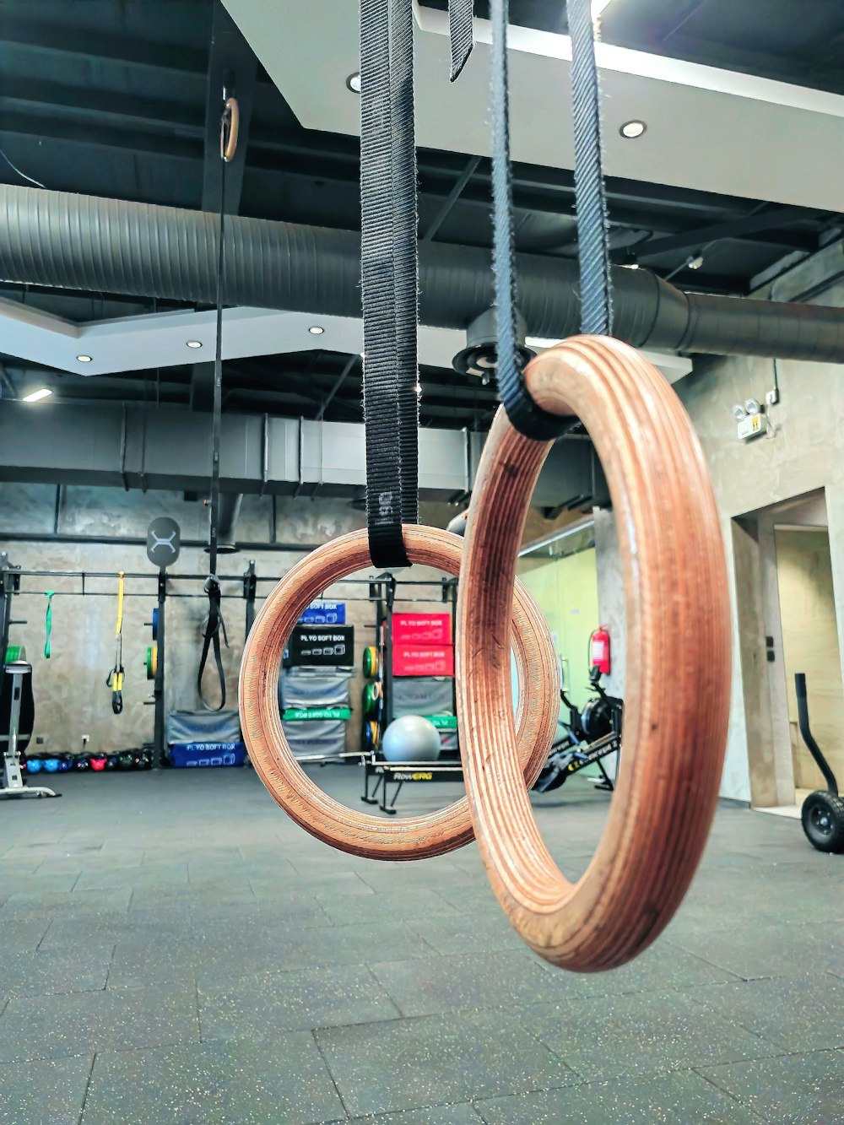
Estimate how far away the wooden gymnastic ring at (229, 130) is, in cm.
263.4
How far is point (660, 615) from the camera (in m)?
0.344
